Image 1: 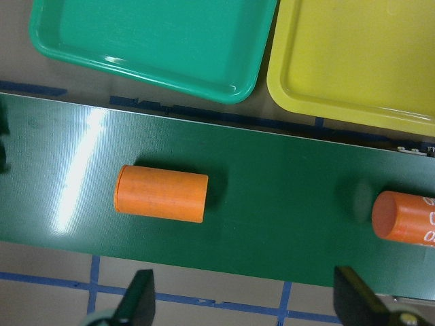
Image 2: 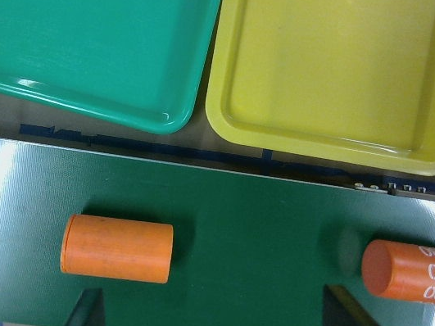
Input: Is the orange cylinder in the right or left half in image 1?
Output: left
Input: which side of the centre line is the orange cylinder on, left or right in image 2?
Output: left
